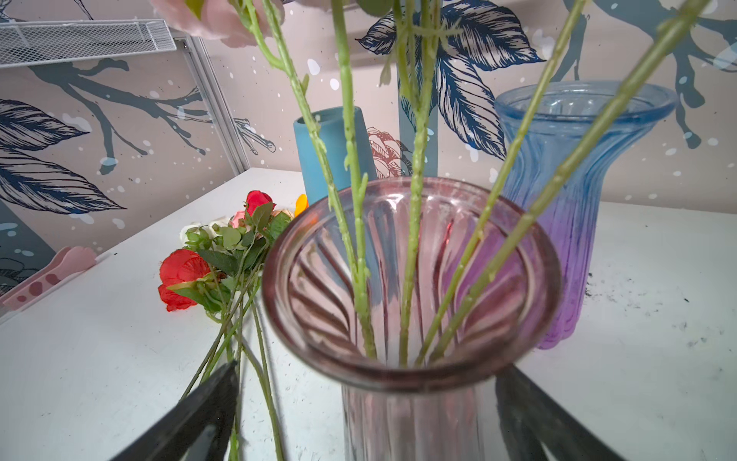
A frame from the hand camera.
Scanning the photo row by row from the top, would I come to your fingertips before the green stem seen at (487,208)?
No.
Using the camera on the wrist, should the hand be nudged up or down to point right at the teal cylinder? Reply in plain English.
Move up in the image.
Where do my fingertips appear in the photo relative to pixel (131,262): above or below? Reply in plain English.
In the photo, the fingertips are below pixel (131,262).
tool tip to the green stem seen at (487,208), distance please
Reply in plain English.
About 7.5 centimetres straight-line.
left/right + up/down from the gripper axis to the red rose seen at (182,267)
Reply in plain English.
The gripper should go 26.5 centimetres left and 13.3 centimetres down.
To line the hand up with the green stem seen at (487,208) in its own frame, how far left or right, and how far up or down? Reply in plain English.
Go 4.9 centimetres right and 4.7 centimetres up.
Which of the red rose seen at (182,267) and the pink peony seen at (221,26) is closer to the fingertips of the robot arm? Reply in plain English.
Closer one's the pink peony.
